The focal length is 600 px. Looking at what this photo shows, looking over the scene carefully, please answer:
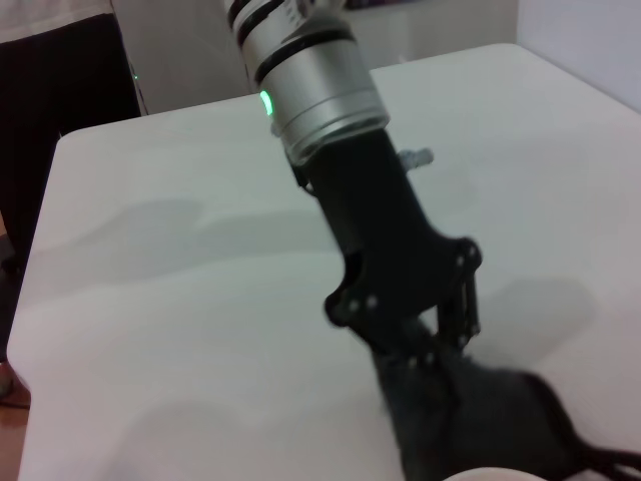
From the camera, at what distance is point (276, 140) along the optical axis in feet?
2.092

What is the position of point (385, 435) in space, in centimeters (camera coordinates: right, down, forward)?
(3.2, 10.8, 33.9)

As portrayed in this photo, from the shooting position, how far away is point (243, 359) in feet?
1.296

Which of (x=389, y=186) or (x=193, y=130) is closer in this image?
(x=389, y=186)

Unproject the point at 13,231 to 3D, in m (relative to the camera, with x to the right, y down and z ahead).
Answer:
(-0.656, -0.021, 1.282)

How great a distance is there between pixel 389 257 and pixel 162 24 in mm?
1520

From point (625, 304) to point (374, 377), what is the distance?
0.570ft

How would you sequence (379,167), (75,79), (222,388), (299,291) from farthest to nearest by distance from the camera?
(75,79)
(299,291)
(222,388)
(379,167)

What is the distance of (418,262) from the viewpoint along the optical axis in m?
0.275

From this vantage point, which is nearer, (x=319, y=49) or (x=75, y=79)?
(x=319, y=49)

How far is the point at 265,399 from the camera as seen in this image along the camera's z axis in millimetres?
368

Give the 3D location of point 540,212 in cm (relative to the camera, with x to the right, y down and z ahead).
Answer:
(17.1, -2.3, 48.9)

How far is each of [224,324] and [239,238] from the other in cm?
10.0

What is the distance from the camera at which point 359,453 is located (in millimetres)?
332

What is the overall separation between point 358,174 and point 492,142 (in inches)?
13.78

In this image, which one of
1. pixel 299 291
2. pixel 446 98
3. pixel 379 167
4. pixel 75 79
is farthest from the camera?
pixel 75 79

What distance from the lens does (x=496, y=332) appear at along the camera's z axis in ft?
1.286

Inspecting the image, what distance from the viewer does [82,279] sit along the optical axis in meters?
0.480

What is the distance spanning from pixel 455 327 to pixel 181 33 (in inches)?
59.66

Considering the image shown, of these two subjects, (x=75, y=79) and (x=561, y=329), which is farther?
(x=75, y=79)

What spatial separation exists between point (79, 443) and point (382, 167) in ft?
0.786

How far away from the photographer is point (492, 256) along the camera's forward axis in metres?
0.452

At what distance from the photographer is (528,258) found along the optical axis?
447 mm
